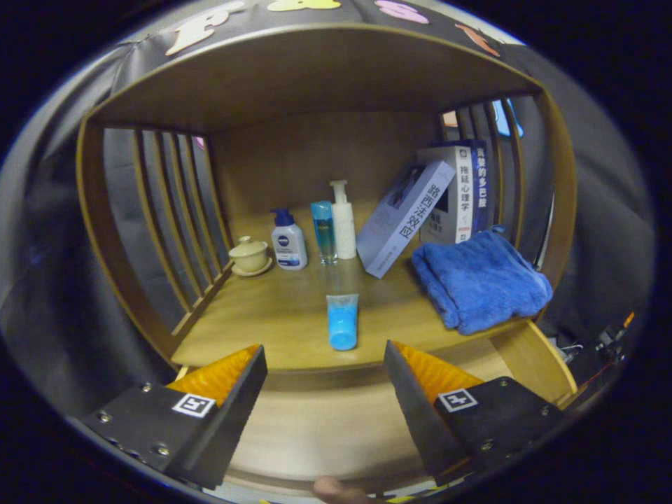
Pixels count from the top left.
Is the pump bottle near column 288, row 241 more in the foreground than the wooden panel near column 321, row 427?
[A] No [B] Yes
A
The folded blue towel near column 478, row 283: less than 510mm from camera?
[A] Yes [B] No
A
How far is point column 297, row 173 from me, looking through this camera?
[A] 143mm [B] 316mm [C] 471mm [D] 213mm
C
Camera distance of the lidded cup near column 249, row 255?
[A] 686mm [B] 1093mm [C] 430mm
C
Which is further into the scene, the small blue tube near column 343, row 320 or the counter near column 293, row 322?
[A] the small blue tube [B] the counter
B
